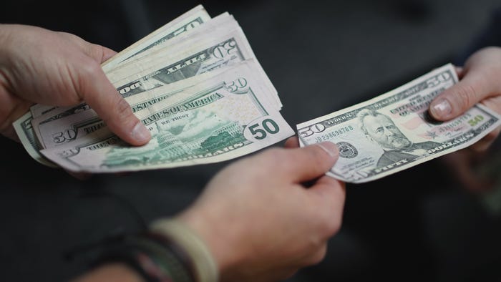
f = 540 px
How far is the stack of banknotes at 170,102 from where the picture was taken?
=> 14.4 in
How far is the green banknote at 187,127 from where the picture was taken?
=> 14.2 in
The green banknote at 187,127, length end to end?
=> 5.9 in
Any idea how far the green banknote at 187,127 is from the stack of banknotes at 170,102?
=> 0.9 in
